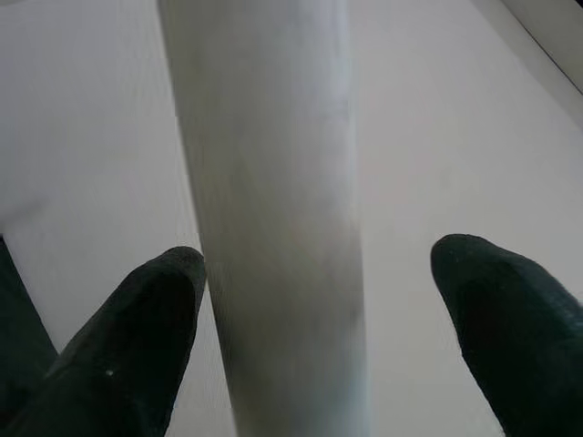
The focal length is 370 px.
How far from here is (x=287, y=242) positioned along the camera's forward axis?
0.072 meters

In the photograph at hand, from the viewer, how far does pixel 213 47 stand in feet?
0.210

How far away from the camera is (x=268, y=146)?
6.6cm

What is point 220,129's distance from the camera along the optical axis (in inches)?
2.67

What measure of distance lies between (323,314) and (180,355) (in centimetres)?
3.1

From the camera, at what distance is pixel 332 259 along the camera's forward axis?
0.078m

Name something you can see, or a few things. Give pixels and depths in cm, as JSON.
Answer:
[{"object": "leg", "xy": [273, 183], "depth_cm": 6.8}]

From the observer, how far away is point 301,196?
0.231 feet

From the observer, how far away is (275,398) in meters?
0.083

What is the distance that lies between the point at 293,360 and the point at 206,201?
39 mm

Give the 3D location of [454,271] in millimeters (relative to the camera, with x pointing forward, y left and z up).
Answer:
(86, -37, -13)

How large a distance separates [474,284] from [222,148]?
59mm

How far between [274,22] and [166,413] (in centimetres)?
7.3

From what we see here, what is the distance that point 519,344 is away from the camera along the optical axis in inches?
2.54

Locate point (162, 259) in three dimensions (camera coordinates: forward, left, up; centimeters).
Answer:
(8.2, 2.9, -0.9)
